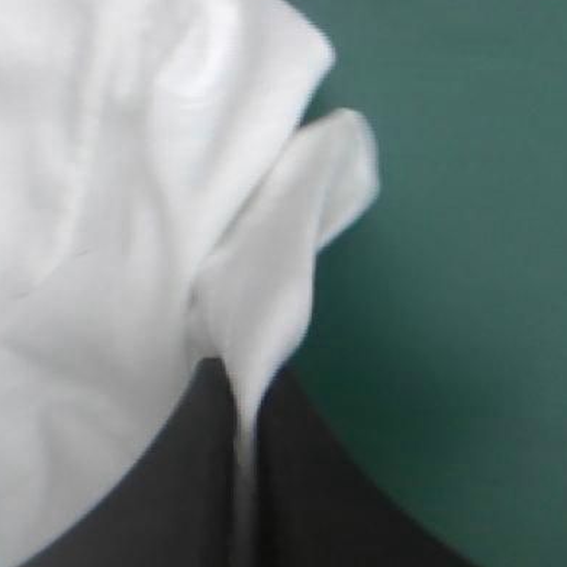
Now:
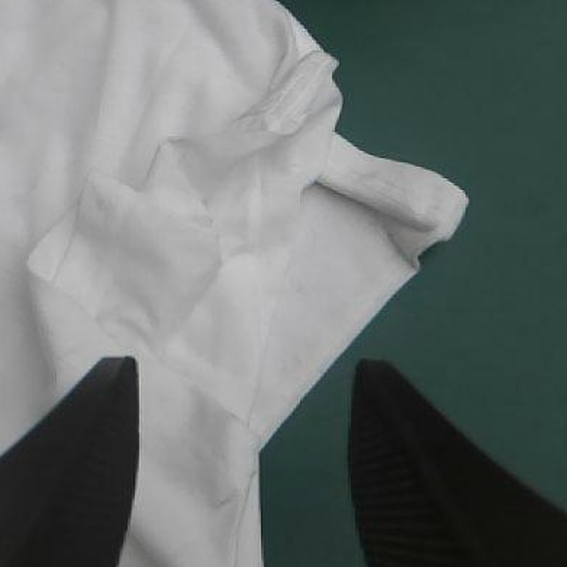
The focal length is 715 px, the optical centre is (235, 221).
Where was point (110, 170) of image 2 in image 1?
out of view
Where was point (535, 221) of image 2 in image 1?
[408, 18]
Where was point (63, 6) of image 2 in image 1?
out of view
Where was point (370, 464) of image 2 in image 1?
on the gripper
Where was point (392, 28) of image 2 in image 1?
out of view
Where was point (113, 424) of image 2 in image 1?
on the gripper
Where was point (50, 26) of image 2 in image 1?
out of view
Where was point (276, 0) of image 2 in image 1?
out of view
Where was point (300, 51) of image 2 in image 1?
out of view
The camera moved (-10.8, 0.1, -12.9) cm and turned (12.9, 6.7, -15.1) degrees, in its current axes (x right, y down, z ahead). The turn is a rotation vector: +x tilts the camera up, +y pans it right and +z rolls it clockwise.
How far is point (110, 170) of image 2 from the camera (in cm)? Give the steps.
Same point in image 1: out of view, so can't triangulate
Depth by eye ~ 32.4 cm
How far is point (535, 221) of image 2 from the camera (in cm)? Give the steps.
Same point in image 1: (408, 18)
Lens distortion: small
With the camera's turn undone = (408, 18) rotated by (-12.9, -6.7, 15.1) degrees = (342, 223)
Parallax in x = 342 - 535 = -193 px
Pixels from centre = 342 - 235 = 107 px
Depth = (focal length * move right - pixels from centre * move ahead) / parallax = (715 * (-10.8) - 107 * (-12.9)) / (-193) = (-7722 - (-1380.3)) / (-193) = -6341.7 / (-193) = 32.9 cm
